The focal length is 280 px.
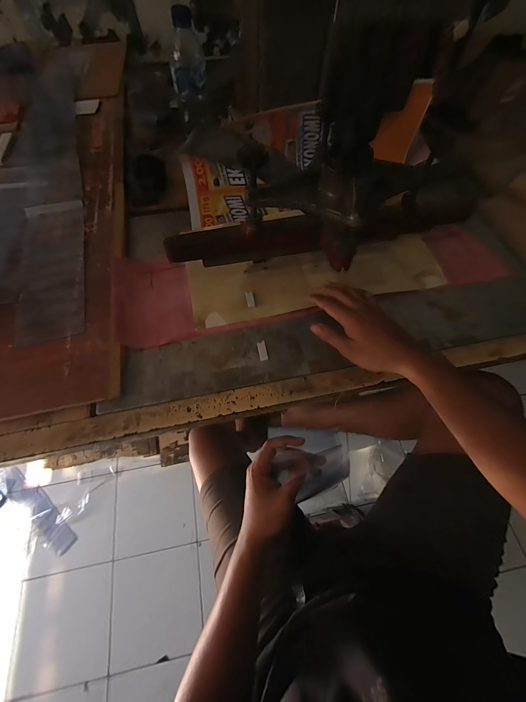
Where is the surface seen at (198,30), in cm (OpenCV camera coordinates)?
(-27.1, -134.2, 119.5)

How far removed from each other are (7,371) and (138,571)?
3.345ft

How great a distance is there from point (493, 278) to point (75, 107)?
103.5cm

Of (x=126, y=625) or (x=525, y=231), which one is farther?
(x=126, y=625)

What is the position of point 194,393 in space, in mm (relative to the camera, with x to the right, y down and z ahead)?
(-96, 60, 402)

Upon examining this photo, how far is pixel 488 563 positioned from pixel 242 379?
51.9cm

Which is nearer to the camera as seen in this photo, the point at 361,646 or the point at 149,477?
the point at 361,646

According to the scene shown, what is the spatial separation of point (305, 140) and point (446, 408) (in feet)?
1.765

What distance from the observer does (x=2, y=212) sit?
21.71 inches

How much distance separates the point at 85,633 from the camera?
3.125ft

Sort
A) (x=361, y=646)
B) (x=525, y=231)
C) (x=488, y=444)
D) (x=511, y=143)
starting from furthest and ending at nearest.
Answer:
(x=511, y=143) > (x=525, y=231) > (x=488, y=444) > (x=361, y=646)

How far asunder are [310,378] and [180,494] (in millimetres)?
984

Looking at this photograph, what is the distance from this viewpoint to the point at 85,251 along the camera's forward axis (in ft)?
1.662

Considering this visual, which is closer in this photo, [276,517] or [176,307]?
[276,517]

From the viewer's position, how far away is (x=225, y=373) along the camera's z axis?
0.416m

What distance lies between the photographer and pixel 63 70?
0.852 meters

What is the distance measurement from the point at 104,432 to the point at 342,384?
1.099 feet

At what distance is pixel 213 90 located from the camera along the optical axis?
42.64 inches

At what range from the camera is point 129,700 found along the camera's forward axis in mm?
904

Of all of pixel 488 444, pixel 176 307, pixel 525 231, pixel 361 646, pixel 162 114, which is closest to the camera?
pixel 361 646

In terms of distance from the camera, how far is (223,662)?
332 millimetres

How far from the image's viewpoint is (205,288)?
484 mm

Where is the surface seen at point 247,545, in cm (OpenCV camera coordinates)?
(-2.1, 25.8, 37.9)
